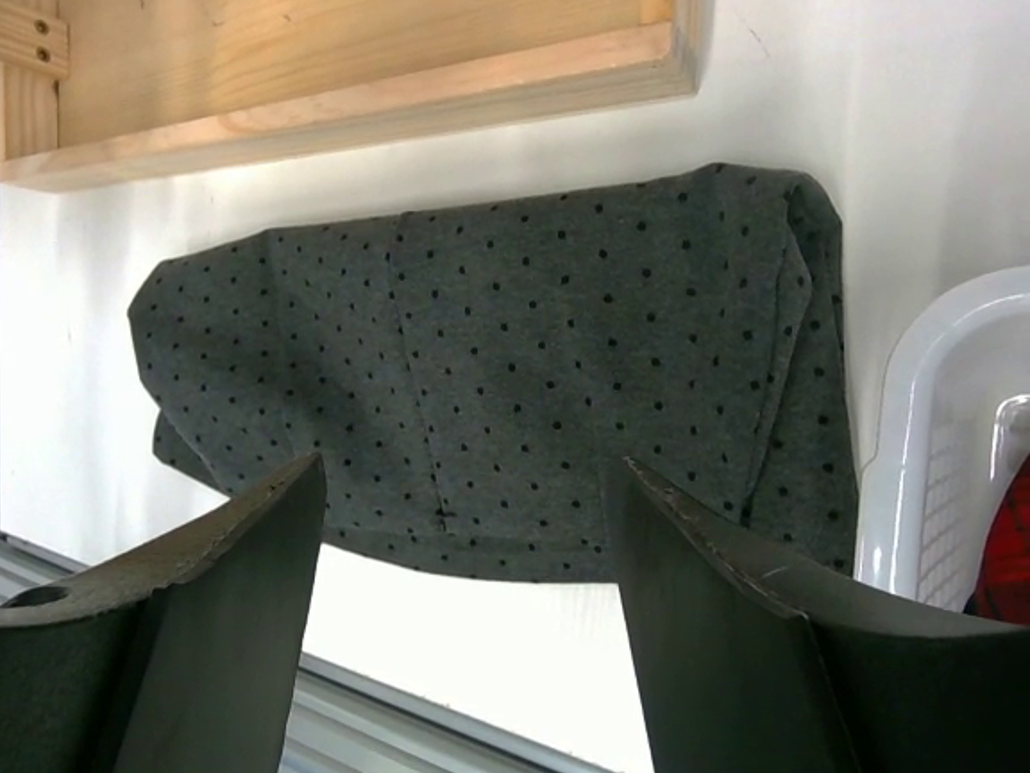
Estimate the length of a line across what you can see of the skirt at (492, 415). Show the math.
Physical size ≈ 21.4 cm
Endpoints: (482, 204), (501, 581)
Size in pixels = √((501 − 482)² + (581 − 204)²) = 377 px
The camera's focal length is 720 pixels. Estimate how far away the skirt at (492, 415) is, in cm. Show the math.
Depth = focal length × physical size ÷ size in pixels = 720 × 21.4 ÷ 377 = 40.9 cm
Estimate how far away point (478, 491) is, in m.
0.408
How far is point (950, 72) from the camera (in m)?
0.311
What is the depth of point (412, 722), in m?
0.471
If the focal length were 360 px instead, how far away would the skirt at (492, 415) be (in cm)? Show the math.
Depth = focal length × physical size ÷ size in pixels = 360 × 21.4 ÷ 377 = 20.4 cm
